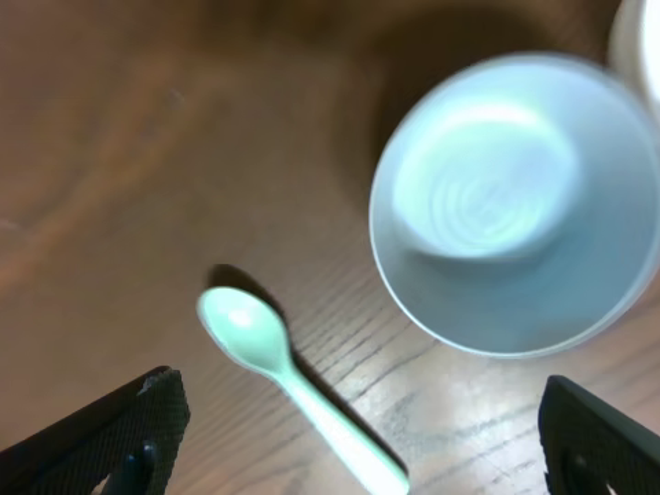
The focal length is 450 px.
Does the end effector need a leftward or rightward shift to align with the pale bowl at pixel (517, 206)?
right

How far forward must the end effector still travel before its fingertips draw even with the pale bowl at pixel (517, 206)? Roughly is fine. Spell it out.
fourteen centimetres

